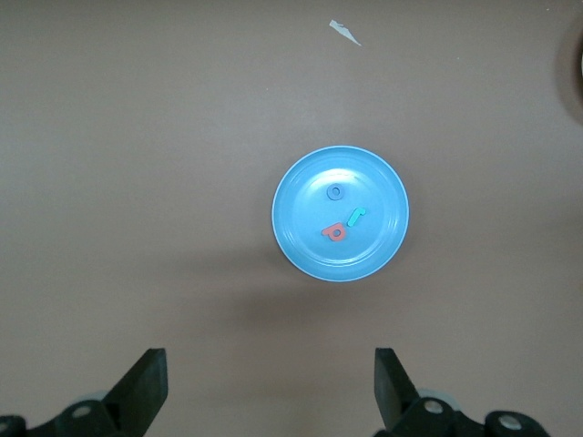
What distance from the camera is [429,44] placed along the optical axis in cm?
50.5

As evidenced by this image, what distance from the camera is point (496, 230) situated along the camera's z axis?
1.775 feet

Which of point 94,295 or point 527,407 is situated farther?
point 527,407

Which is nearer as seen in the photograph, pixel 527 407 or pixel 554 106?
pixel 554 106

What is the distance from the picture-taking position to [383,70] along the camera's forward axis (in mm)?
508

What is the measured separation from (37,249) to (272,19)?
19.11 inches

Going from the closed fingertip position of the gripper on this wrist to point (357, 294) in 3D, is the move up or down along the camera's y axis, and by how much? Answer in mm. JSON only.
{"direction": "down", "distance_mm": 49}

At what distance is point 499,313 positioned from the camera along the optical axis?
557 mm

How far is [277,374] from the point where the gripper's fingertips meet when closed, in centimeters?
43.5

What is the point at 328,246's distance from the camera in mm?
531

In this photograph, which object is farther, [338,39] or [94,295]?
[94,295]

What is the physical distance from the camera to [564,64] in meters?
0.514

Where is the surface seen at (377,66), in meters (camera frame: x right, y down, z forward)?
(0.120, -0.226, 0.507)

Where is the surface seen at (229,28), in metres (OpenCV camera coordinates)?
(-0.092, -0.274, 0.495)

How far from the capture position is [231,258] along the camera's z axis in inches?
21.08

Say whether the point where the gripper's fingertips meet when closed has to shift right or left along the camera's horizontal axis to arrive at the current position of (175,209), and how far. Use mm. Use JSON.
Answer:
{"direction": "left", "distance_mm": 167}

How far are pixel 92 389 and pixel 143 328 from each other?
0.133 metres

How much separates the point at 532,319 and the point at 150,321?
604mm

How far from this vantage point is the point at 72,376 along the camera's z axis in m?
0.553

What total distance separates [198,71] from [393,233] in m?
0.367

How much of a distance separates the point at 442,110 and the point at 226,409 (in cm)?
57.2

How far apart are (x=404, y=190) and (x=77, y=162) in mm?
475

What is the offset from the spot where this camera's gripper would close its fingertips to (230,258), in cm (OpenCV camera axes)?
(-8.6, -0.8, 37.1)

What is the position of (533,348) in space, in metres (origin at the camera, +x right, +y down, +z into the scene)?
(0.387, 0.203, 0.566)

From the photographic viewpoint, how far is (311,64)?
50.4 cm
